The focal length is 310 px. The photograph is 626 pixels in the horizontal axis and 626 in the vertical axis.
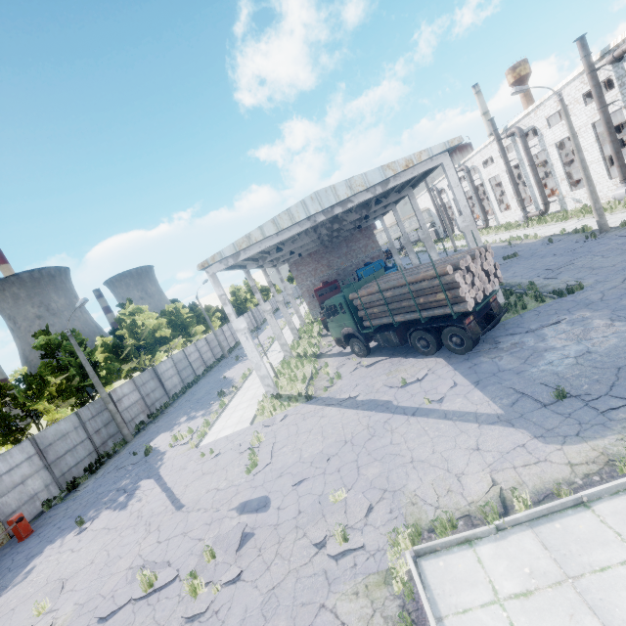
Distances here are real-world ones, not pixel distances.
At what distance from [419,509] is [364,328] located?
33.0 ft

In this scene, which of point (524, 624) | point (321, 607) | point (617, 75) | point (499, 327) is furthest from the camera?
point (617, 75)

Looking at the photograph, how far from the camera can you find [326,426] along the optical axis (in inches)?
462

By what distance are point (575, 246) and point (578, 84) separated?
702 inches

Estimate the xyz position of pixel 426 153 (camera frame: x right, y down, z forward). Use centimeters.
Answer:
(537, -753, 1474)

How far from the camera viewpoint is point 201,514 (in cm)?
991

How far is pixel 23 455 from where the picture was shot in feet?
55.3

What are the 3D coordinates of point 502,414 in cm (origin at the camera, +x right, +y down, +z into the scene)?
(497, 266, 821)

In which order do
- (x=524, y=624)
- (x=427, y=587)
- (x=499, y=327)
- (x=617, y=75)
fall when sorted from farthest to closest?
1. (x=617, y=75)
2. (x=499, y=327)
3. (x=427, y=587)
4. (x=524, y=624)

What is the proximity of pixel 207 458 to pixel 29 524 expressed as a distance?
9178 mm

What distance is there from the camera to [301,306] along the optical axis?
212ft

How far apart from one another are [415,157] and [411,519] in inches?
573

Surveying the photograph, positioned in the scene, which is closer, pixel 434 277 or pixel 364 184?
pixel 434 277

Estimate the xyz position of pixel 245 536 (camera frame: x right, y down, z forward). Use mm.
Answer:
(-1763, 5796, 8117)

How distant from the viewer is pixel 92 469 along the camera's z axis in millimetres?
19594

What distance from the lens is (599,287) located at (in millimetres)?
12773

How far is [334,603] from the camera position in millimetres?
5547

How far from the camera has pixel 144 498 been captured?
42.0 ft

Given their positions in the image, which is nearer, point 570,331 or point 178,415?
point 570,331

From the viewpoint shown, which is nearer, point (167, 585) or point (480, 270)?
point (167, 585)

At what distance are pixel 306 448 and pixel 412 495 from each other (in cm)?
464

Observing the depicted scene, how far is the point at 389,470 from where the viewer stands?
805cm

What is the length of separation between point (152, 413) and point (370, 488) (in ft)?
81.2
